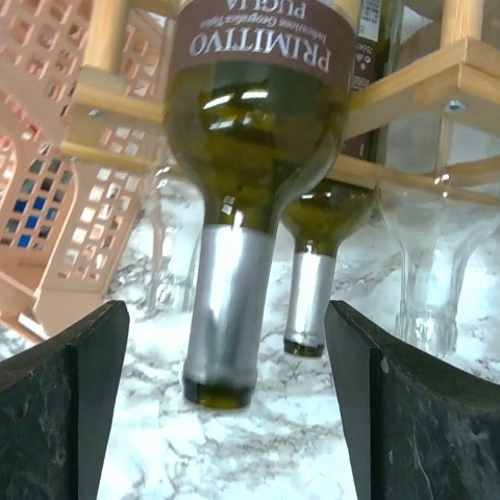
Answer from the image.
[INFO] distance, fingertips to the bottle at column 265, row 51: 87 millimetres
